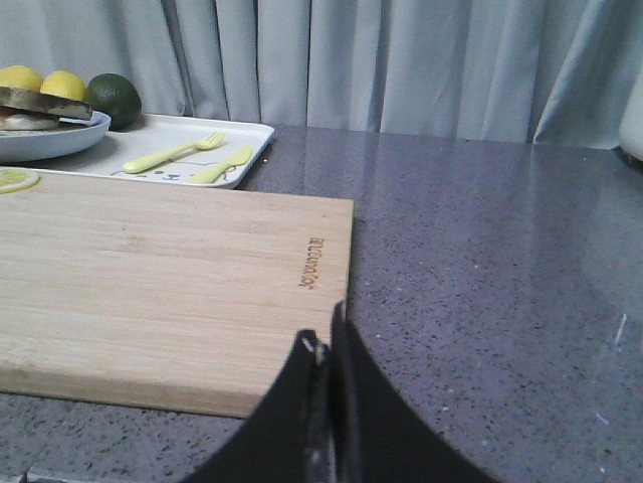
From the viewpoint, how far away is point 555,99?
2.294ft

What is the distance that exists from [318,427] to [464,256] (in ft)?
1.062

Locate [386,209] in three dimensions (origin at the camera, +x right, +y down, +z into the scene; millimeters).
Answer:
(63, -19, 460)

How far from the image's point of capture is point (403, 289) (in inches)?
12.90

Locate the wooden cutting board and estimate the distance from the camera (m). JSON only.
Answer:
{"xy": [170, 272], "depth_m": 0.297}

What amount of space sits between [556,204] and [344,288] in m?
0.315

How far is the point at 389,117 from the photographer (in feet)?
2.440

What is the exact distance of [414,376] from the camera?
0.818ft

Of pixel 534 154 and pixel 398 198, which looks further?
pixel 534 154

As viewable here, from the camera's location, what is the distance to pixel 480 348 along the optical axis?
27.5cm

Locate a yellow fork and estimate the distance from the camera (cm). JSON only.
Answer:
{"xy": [170, 152], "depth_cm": 54.0}

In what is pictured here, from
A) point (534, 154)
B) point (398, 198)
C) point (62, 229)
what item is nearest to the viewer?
point (62, 229)

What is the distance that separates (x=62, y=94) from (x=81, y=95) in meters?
0.023

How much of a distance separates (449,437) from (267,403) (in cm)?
16.1

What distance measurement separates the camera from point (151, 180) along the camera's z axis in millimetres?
482

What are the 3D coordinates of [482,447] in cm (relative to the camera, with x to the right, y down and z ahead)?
(7.0, 9.2, 21.2)

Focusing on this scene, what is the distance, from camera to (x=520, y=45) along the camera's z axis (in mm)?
675

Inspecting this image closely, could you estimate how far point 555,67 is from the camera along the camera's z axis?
70.1cm

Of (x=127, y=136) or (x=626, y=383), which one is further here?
(x=127, y=136)
